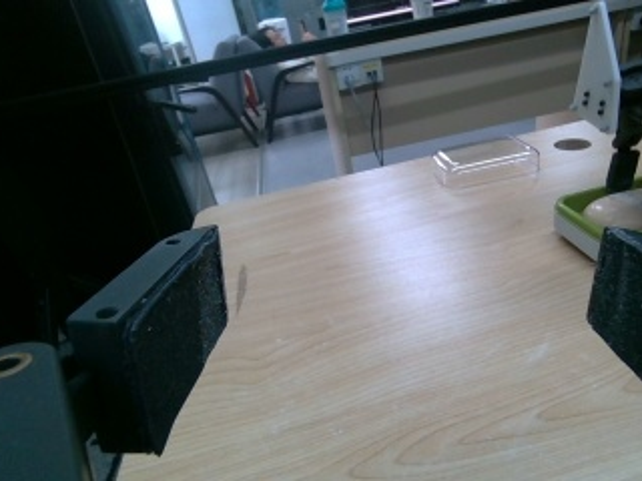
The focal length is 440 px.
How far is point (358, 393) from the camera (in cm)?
30.1
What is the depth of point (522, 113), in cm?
164.2
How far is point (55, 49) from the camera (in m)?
1.129
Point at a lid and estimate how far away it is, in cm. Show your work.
Location: (486, 161)
Opposite edges: (434, 172), (536, 152)
Span in the image = √((536 − 434)² + (172 − 152)²) = 104 px
Physical span ≈ 13.5 cm
Distance from the camera = focal length × physical span / span in the image = 440 × 13.5 / 104 = 57.1 cm
